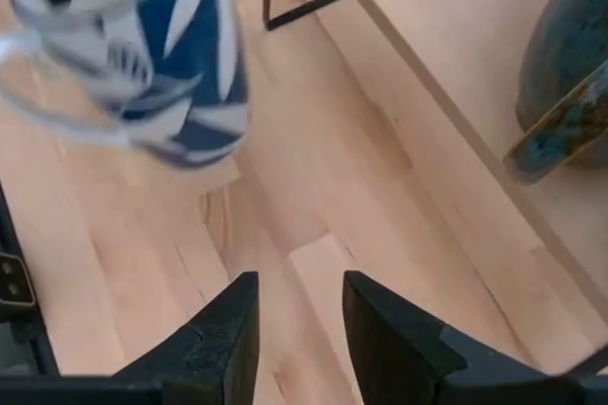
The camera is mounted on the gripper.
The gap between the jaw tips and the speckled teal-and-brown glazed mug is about 9.8 centimeters.
